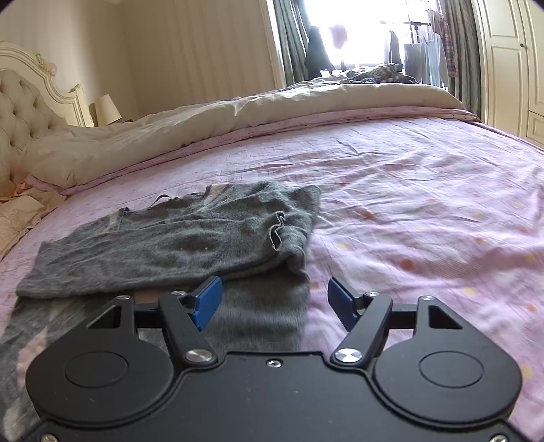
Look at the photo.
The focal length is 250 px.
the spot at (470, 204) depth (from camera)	23 cm
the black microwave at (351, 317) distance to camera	Not in this picture
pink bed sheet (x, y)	(425, 204)
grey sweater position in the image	(177, 241)
